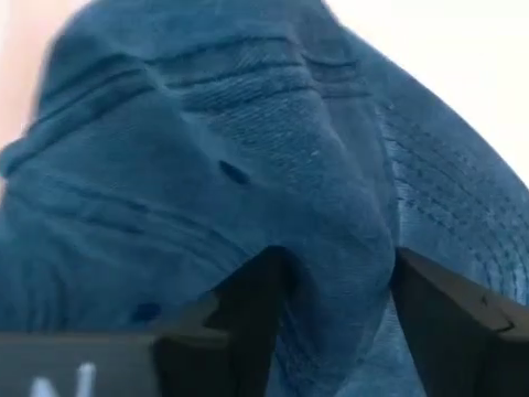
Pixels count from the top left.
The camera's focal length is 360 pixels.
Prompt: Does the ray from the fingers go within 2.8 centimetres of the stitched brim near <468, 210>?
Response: nope

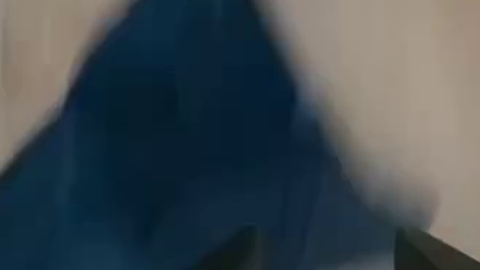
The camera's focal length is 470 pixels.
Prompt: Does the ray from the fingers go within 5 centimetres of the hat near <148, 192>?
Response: nope

